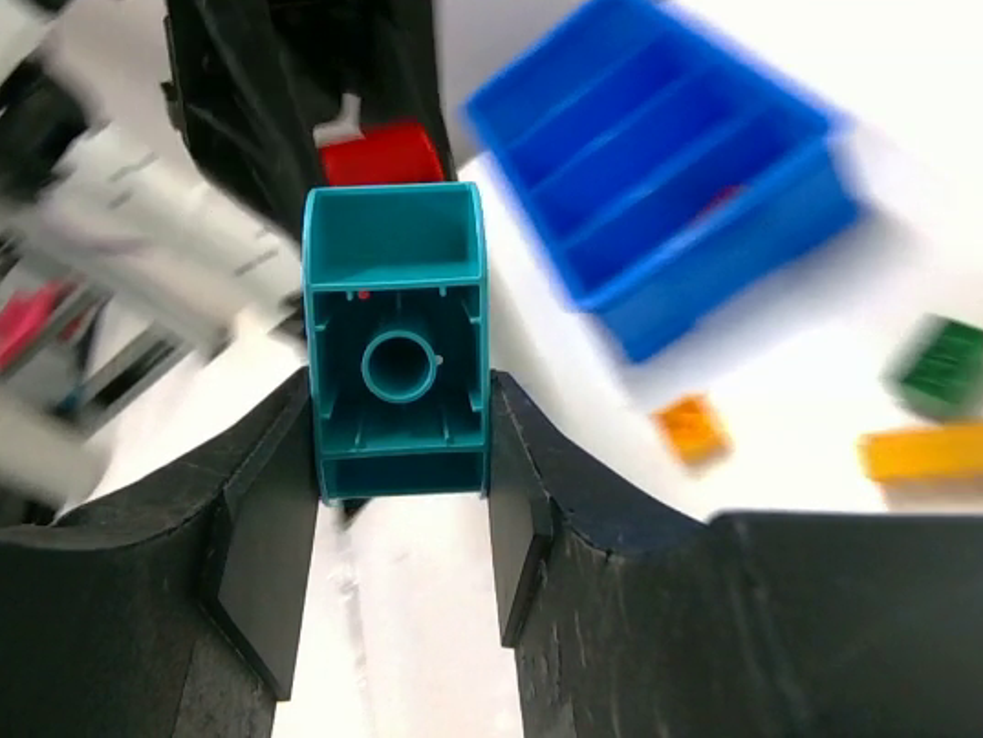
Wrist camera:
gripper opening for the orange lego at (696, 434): 0.032 m
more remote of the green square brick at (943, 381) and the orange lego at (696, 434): the orange lego
